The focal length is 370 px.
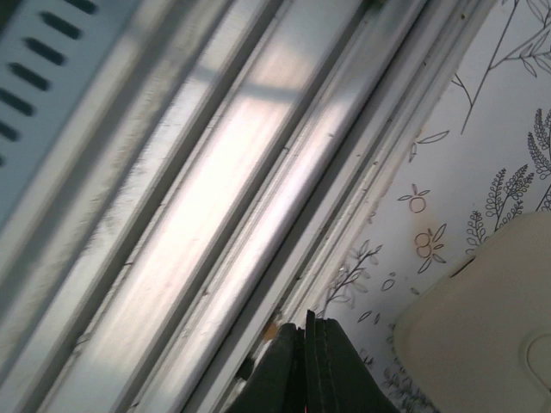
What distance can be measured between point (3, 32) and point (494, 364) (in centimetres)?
21.3

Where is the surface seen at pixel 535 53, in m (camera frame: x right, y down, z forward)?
(0.095, -0.056, 0.127)

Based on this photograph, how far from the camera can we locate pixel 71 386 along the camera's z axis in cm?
13.9

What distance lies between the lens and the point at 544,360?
0.111 metres

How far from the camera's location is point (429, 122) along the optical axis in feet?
0.428

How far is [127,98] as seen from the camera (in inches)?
5.57

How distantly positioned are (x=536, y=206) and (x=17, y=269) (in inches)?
7.48

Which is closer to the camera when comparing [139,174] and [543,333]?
[543,333]

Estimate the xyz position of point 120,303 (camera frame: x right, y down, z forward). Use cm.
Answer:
(-5.6, 3.5, 13.9)

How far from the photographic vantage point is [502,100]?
0.127m

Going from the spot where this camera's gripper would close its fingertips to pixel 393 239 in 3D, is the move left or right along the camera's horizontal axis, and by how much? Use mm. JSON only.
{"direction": "right", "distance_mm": 33}

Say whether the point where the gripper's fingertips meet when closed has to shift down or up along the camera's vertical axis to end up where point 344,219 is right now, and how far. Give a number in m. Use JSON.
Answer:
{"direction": "up", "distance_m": 0.030}

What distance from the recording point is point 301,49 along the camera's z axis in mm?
136

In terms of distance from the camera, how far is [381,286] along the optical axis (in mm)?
129

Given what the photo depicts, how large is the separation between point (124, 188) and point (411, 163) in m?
0.105

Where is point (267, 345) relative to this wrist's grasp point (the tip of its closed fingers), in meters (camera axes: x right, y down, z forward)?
(-0.012, 0.016, 0.040)

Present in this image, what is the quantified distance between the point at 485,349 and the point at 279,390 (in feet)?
0.290

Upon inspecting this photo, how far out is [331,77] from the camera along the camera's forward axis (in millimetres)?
134

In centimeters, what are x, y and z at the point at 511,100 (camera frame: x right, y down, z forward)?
(8.6, -3.9, 12.7)

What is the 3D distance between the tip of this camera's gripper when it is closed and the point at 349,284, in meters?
0.041

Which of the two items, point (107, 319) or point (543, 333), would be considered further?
point (107, 319)

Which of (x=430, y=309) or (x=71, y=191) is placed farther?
(x=71, y=191)

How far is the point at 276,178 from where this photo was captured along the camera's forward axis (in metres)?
0.136

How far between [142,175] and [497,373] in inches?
5.49

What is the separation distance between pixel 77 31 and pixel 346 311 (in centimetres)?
14.5
